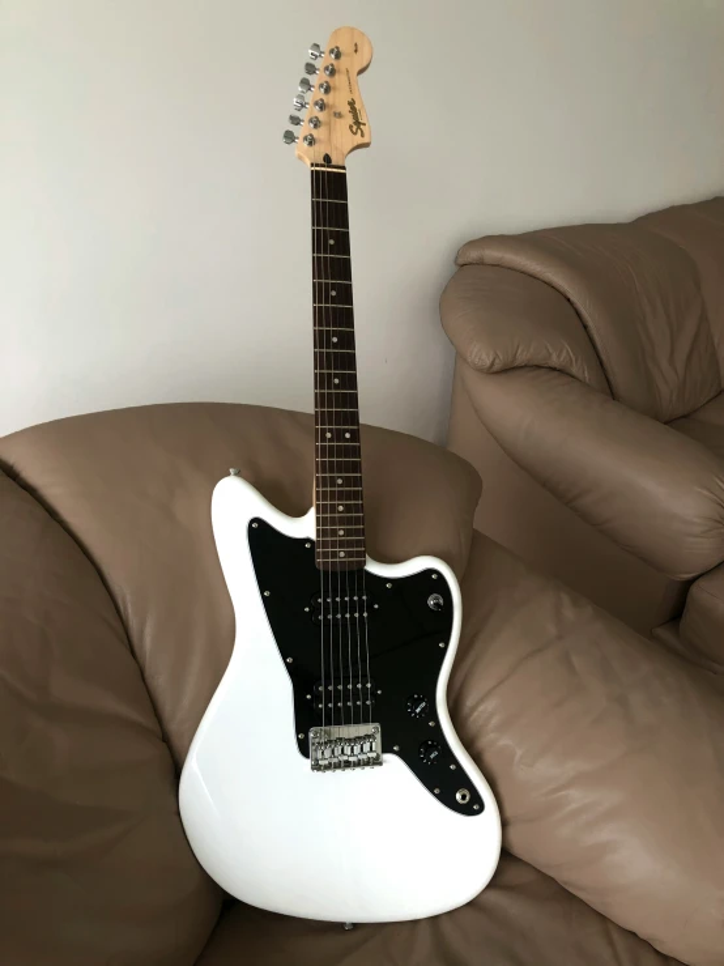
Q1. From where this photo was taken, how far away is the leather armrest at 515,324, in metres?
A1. 1.61 m

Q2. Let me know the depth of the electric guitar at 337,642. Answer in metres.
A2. 1.11 m

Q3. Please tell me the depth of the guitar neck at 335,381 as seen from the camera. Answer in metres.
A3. 1.17 m

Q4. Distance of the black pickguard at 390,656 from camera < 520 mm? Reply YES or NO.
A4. NO

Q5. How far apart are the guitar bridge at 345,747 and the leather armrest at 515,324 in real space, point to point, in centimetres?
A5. 80 cm

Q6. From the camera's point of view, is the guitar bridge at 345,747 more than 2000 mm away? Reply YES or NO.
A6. NO

